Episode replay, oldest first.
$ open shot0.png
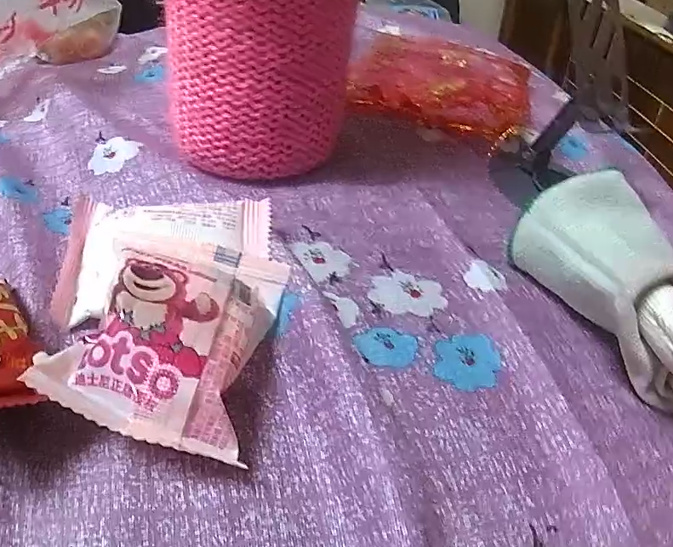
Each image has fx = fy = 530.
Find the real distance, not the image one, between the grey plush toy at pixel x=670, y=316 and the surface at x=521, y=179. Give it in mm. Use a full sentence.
The distance separating the grey plush toy at pixel x=670, y=316 and the surface at x=521, y=179 is roughly 142mm.
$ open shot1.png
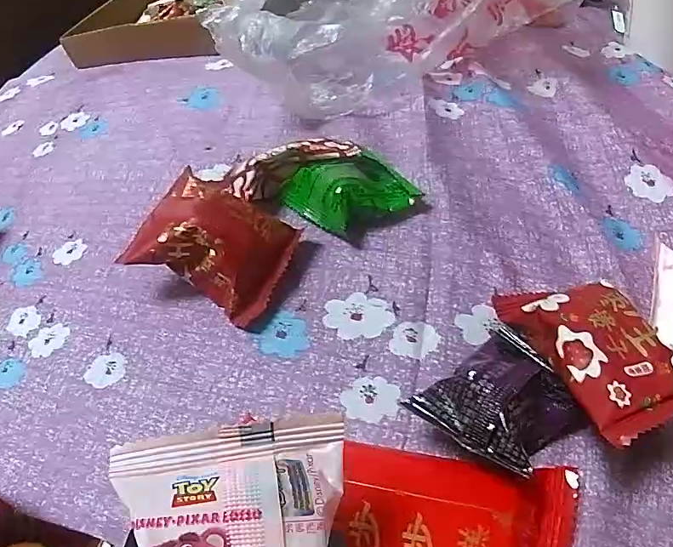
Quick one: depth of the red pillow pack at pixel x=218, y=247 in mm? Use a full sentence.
Seen from the camera, the red pillow pack at pixel x=218, y=247 lies at a depth of 194mm.
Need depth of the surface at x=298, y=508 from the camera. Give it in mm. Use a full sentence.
Measured from the camera, the surface at x=298, y=508 is 97mm away.
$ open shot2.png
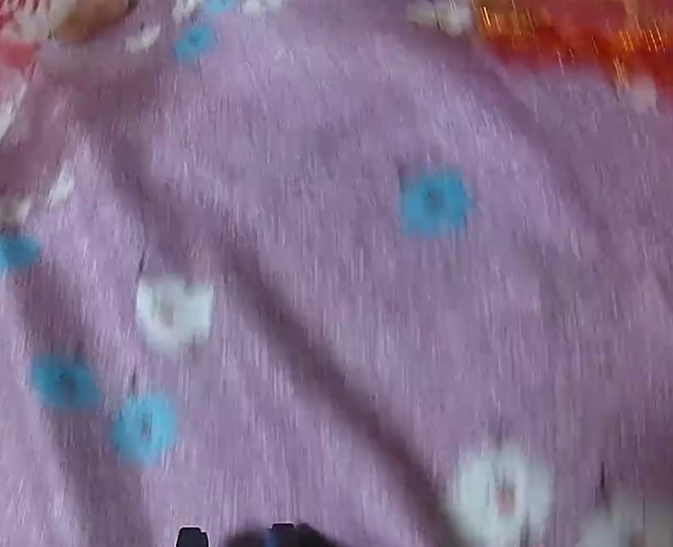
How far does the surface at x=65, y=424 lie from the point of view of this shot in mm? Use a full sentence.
From where the picture was taken, the surface at x=65, y=424 is about 142mm away.
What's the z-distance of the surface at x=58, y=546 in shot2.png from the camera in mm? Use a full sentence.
The depth at the surface at x=58, y=546 in shot2.png is 125mm.
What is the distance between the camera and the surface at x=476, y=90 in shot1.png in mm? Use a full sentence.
The surface at x=476, y=90 in shot1.png sits 285mm from the camera.
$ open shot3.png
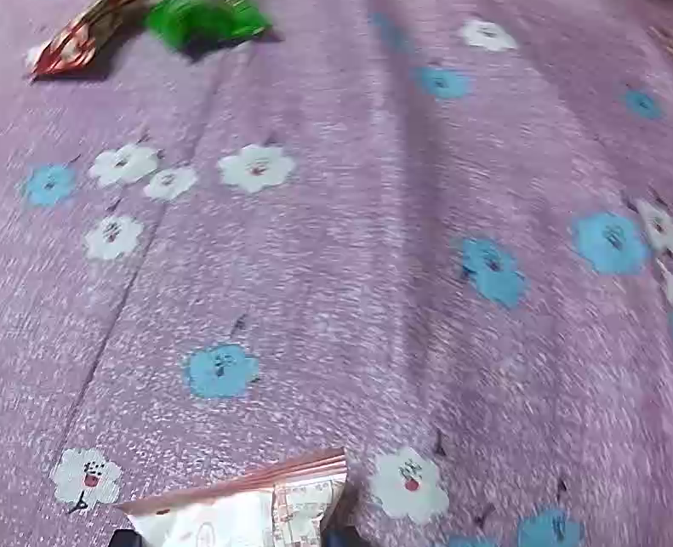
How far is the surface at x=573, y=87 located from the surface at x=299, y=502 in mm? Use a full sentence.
The surface at x=573, y=87 and the surface at x=299, y=502 are 206mm apart.
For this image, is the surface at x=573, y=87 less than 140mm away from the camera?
No.
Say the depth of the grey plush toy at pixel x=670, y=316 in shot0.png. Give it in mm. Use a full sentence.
The grey plush toy at pixel x=670, y=316 in shot0.png lies at roughly 141mm from the camera.
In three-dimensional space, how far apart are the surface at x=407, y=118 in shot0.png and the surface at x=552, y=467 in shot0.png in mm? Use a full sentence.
The surface at x=407, y=118 in shot0.png and the surface at x=552, y=467 in shot0.png are 213mm apart.
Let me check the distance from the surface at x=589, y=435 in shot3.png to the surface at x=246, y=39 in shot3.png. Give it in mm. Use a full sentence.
The distance separating the surface at x=589, y=435 in shot3.png and the surface at x=246, y=39 in shot3.png is roughly 202mm.
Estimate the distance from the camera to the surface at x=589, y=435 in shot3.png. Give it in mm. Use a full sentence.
The image puts the surface at x=589, y=435 in shot3.png at a depth of 133mm.
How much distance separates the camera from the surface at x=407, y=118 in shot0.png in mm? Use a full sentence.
The distance between the camera and the surface at x=407, y=118 in shot0.png comes out to 292mm.
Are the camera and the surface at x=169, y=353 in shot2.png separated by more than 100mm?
Yes.
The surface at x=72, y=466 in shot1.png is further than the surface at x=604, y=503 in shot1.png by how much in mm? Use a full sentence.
Measured from the camera, the surface at x=72, y=466 in shot1.png sits behind the surface at x=604, y=503 in shot1.png by 24mm.
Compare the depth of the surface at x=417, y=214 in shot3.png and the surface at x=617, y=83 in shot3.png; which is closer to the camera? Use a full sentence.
Between the surface at x=417, y=214 in shot3.png and the surface at x=617, y=83 in shot3.png, the one that comes first in depth is the surface at x=417, y=214 in shot3.png.
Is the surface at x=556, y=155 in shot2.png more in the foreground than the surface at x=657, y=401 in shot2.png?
No.
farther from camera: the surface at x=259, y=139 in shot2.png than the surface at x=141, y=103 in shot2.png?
No.
